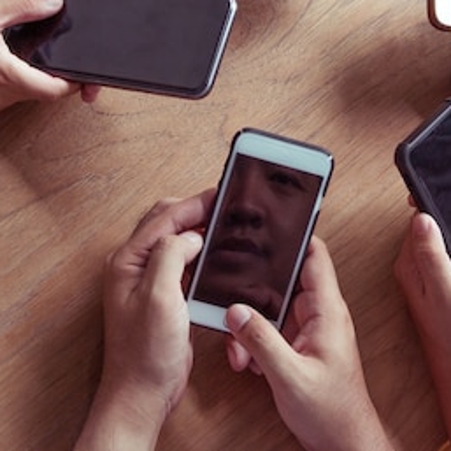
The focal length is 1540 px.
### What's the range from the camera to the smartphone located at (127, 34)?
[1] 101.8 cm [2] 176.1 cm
1

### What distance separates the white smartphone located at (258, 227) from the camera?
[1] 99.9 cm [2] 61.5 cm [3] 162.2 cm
1

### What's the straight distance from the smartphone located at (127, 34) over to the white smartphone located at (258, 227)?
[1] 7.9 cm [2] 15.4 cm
2

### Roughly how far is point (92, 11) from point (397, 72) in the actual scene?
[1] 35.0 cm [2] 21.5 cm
2

